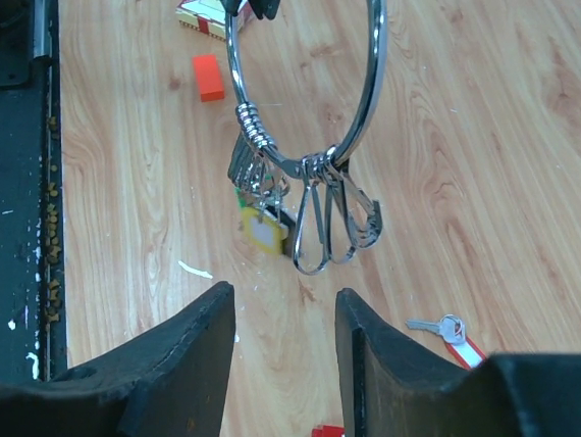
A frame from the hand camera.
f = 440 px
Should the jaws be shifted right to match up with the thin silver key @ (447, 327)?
yes
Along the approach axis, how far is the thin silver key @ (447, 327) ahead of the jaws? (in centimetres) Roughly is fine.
11 cm
